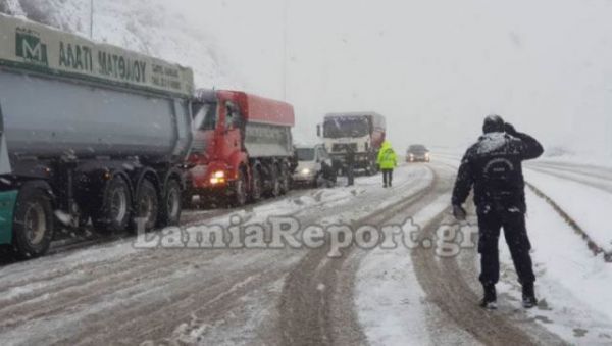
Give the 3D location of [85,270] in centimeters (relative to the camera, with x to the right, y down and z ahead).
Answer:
(-277, 123, 929)

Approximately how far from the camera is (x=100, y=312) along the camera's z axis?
686cm

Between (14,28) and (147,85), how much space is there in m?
4.09

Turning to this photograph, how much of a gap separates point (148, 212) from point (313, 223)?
322cm

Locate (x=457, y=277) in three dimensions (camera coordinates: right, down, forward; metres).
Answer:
(1.78, 1.22, 8.67)

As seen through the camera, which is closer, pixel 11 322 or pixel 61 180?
pixel 11 322

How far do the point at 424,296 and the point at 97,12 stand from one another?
5568 centimetres

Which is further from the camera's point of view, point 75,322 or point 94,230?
point 94,230

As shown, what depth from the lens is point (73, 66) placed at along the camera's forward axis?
11.3 m

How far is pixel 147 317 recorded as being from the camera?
661 cm

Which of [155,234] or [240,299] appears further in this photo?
[155,234]

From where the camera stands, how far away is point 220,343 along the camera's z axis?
18.7 feet

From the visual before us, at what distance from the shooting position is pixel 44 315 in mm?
6750

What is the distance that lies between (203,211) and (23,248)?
8312mm

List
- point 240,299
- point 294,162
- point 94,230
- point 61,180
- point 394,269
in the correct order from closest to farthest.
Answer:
point 240,299, point 394,269, point 61,180, point 94,230, point 294,162

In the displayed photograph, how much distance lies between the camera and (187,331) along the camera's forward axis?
6086 millimetres

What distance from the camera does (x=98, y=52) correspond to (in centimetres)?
1216

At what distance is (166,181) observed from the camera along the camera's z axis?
1500 centimetres

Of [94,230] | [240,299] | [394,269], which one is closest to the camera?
[240,299]

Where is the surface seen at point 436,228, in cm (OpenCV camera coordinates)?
(242, 102, 1376)

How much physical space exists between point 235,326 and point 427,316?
1.71 meters

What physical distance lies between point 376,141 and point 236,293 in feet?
105

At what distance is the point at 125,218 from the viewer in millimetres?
13289
